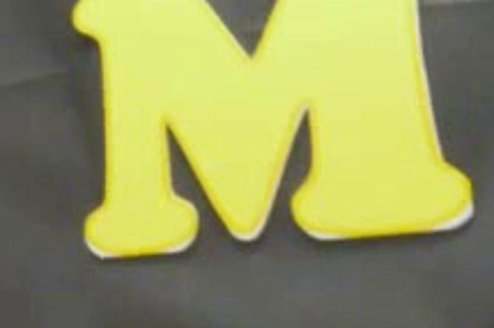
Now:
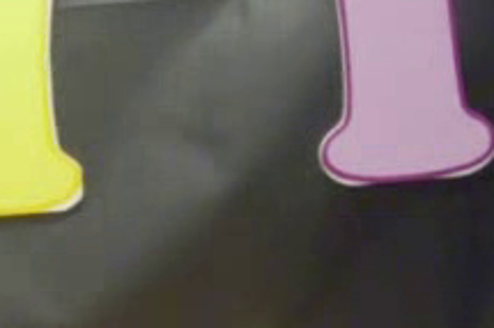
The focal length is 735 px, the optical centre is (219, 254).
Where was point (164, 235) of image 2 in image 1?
out of view
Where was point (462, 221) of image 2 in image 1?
out of view
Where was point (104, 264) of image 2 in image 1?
out of view
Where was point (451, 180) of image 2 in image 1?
out of view
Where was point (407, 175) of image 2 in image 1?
out of view
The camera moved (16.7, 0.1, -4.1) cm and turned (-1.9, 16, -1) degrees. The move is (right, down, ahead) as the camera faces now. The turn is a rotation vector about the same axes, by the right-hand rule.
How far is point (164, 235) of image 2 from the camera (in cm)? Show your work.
In image 1: out of view, so can't triangulate
Depth: about 65.0 cm
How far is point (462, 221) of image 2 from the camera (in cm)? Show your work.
In image 1: out of view, so can't triangulate
Depth: about 62.8 cm
